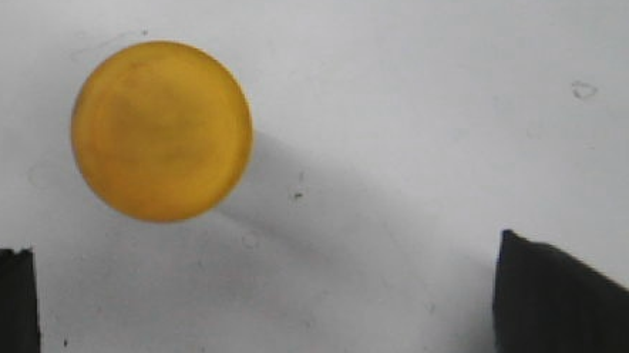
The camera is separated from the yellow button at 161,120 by 15 cm.
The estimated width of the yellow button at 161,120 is 4 cm.
